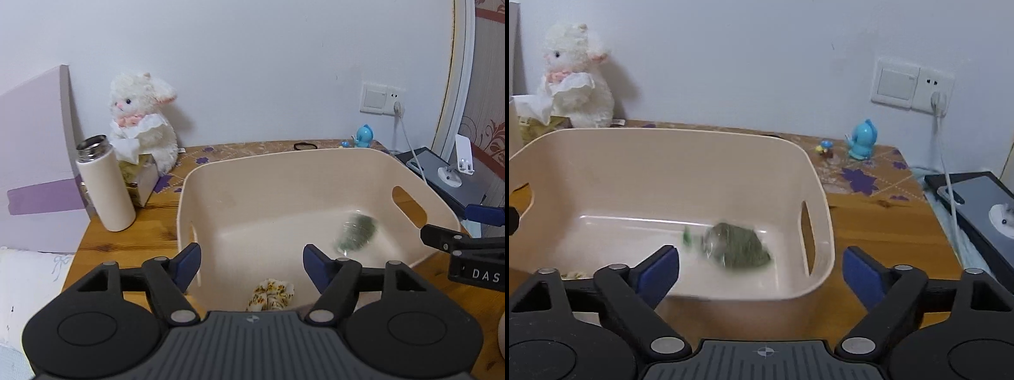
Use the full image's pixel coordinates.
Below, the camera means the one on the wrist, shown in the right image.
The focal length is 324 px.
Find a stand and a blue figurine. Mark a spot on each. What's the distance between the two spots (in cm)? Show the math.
Stand: pixel (1002, 223), depth: about 46.5 cm
Blue figurine: pixel (862, 139), depth: about 53.8 cm
Offset in the image plane: about 30.2 cm
Depth offset = 53.8 - 46.5 = 7.3 cm
Distance = sqrt(offset in the image plane^2 + depth offset^2) = sqrt(30.2^2 + 7.3^2) = 31.1 cm
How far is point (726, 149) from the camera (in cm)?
32.7
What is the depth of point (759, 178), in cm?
33.6
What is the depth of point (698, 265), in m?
0.315
